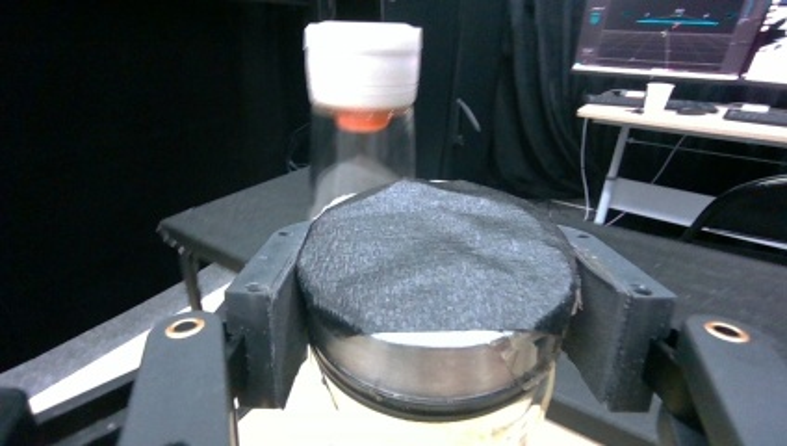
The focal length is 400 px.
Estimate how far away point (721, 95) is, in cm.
161.1
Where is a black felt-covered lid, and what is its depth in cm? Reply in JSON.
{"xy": [433, 255], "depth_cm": 6.5}
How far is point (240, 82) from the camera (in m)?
1.362
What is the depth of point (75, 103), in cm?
93.5
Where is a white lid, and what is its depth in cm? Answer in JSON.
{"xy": [362, 52], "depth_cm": 18.0}
